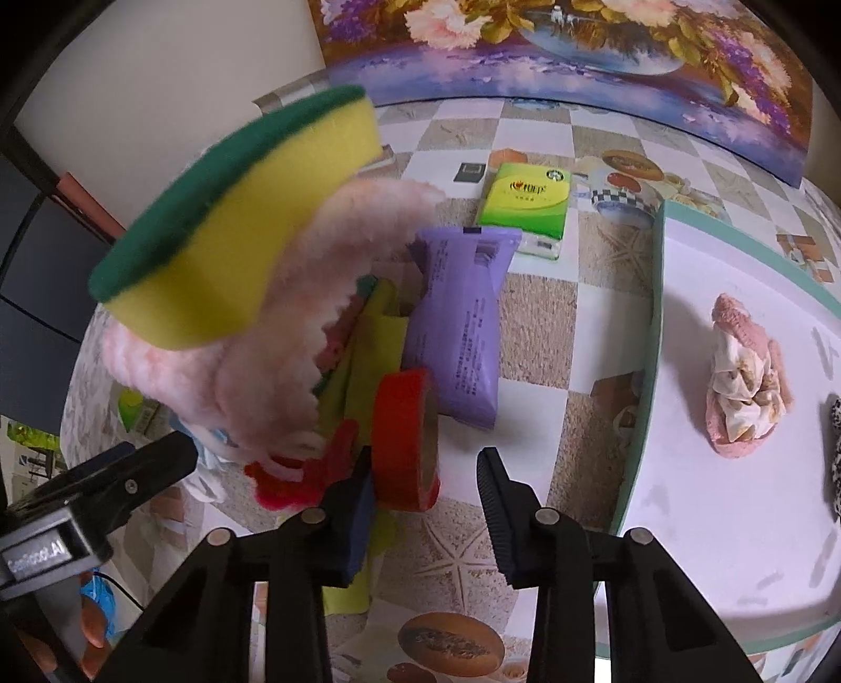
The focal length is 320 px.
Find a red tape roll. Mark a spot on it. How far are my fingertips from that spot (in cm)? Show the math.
Where the fingertips would meet: at (428, 458), depth ≈ 12.9 cm
Red tape roll: at (403, 446), depth ≈ 10.1 cm
Forward = object depth - fingertip depth = 10.1 - 12.9 = -2.8 cm
Right of the fingertips ≈ -0.8 cm
Down from the fingertips ≈ -1.2 cm
Total distance = √(forward² + right² + down²) = √((-2.8)² + (-0.8)² + (-1.2)²) = 3.1 cm
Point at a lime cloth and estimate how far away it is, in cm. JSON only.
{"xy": [368, 348], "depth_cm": 14.0}
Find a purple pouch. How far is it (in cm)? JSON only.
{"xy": [462, 320], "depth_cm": 14.0}
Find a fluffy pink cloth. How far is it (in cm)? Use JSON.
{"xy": [274, 368], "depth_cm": 8.8}
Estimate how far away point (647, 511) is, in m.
0.113
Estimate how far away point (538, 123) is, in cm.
21.5
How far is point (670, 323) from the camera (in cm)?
13.7
